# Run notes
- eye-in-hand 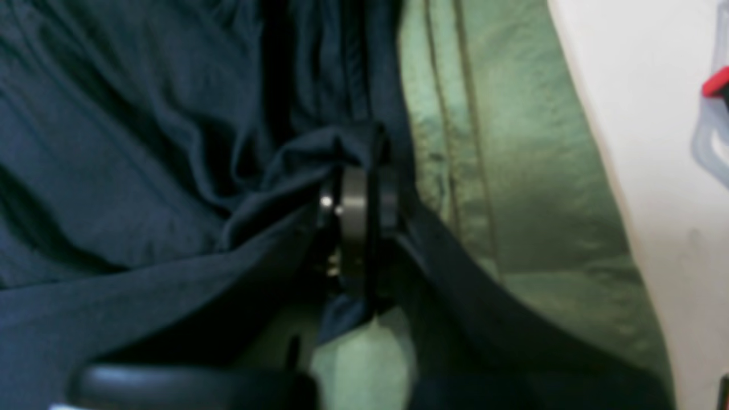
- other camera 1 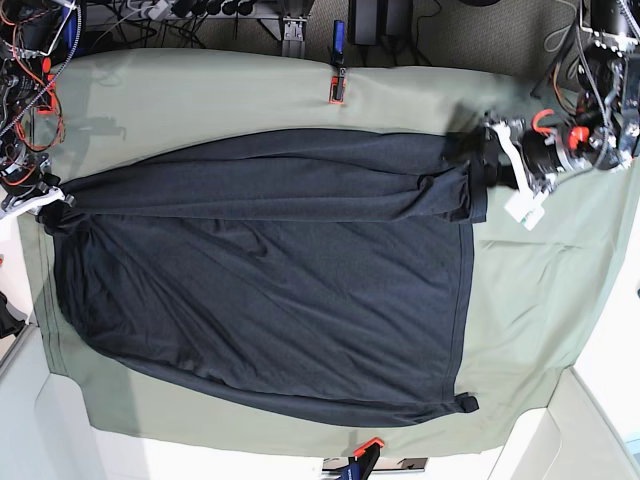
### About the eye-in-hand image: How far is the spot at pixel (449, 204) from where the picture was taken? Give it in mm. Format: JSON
{"estimate_mm": 132}

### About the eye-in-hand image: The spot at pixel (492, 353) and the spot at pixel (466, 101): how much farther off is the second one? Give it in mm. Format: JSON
{"estimate_mm": 91}

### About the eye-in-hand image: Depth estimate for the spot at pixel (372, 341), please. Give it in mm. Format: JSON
{"estimate_mm": 123}

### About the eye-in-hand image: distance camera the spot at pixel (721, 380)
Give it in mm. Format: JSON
{"estimate_mm": 115}

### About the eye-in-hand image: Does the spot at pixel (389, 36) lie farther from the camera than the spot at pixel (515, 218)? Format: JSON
{"estimate": true}

